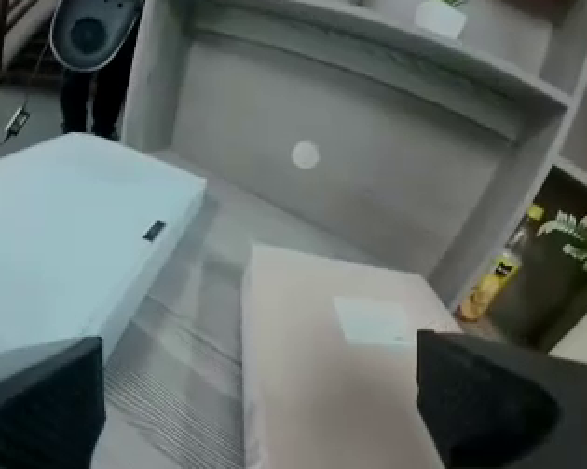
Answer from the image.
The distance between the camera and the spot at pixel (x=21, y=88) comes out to 167.6 cm.
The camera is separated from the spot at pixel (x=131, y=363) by 20.1 cm.
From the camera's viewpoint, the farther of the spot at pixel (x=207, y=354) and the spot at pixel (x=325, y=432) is the spot at pixel (x=207, y=354).
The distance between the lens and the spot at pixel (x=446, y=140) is 40.1 cm.
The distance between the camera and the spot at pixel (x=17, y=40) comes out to 156.7 cm.
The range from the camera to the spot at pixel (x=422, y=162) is 42.8 cm.
